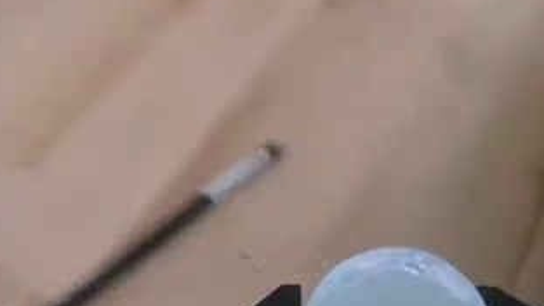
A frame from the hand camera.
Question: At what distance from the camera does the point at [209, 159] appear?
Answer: 23.5 centimetres

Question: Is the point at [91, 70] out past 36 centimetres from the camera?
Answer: Nope

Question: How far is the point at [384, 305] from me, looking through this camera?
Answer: 7.9 centimetres

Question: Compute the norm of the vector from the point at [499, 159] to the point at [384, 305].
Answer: 18.5 centimetres

